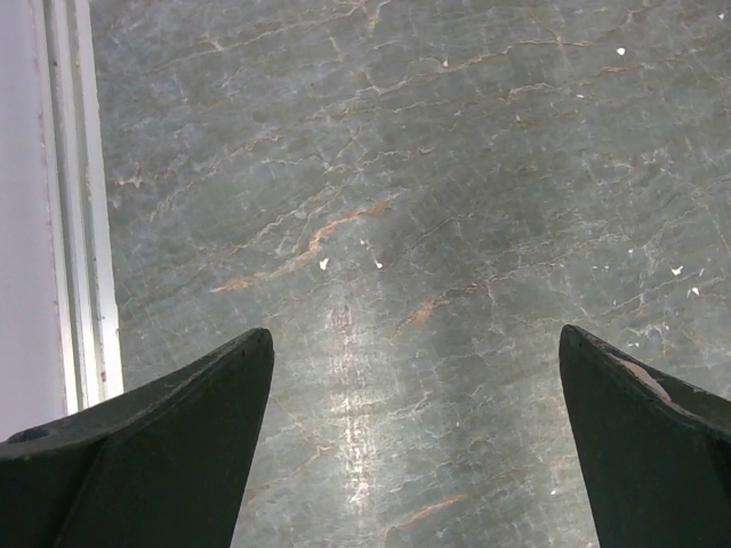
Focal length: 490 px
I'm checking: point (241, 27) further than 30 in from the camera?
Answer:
no
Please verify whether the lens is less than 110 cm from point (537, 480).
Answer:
yes
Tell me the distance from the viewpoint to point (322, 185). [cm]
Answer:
about 43.9 cm
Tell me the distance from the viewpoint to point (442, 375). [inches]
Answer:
about 17.0 in
